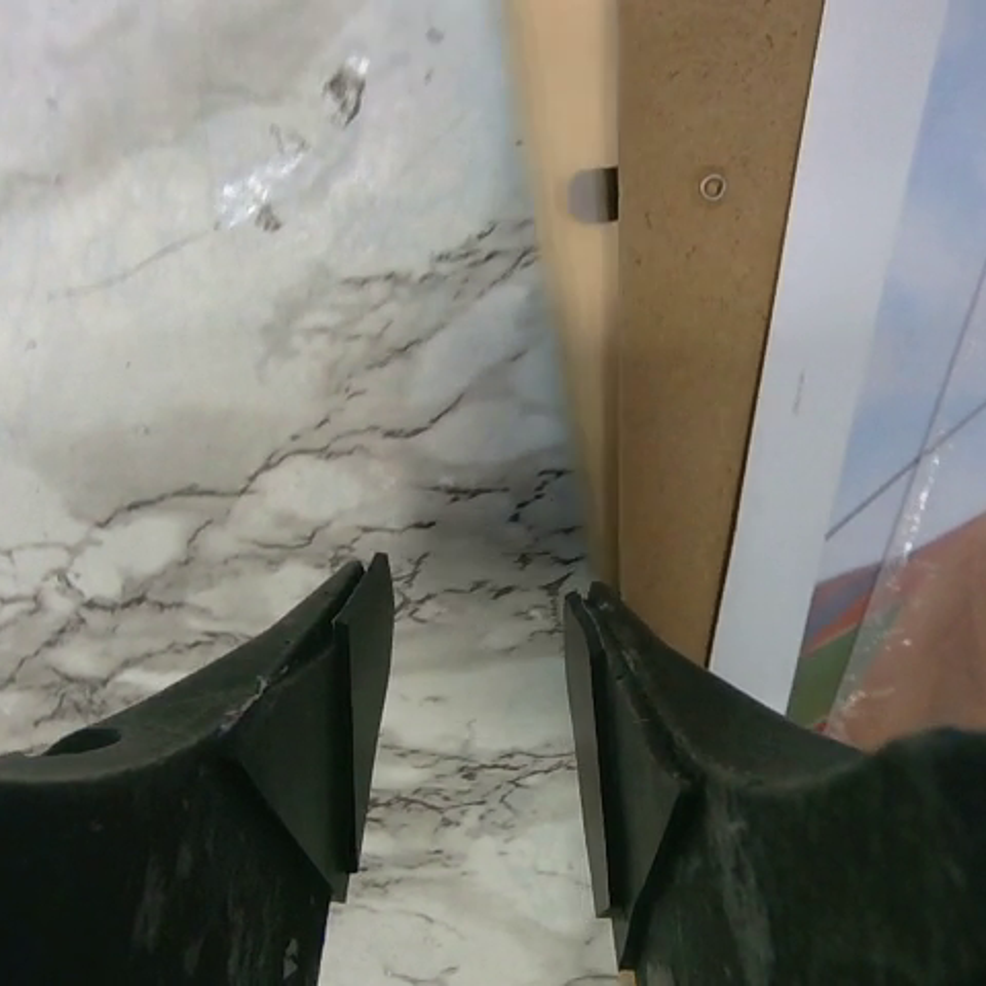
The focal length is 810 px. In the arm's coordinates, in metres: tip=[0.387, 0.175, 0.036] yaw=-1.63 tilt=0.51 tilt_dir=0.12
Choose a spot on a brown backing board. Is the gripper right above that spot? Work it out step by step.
Brown backing board: at (713, 70)
Going straight down, the gripper lands at: (488, 559)
Gap right in the image ≈ 0.039 m
Gap up in the image ≈ 0.089 m
Image right, in the arm's axes = (cos(yaw), sin(yaw)) = (cos(-1.63), sin(-1.63)) = (-0.059, -0.998)
Image up, in the arm's axes = (-sin(yaw), cos(yaw)) = (0.998, -0.059)
Move = gap right × image right + gap up × image up = 0.039 × (-0.059, -0.998) + 0.089 × (0.998, -0.059) = (0.087, -0.044) m
Target = tip + move = (0.387, 0.175) + (0.087, -0.044) = (0.474, 0.131) m
Length of the move = √(0.087² + (-0.044)²) = 0.097 m
Lined up (within 0.02 m)? 0.097 ≥ 0.02, so no
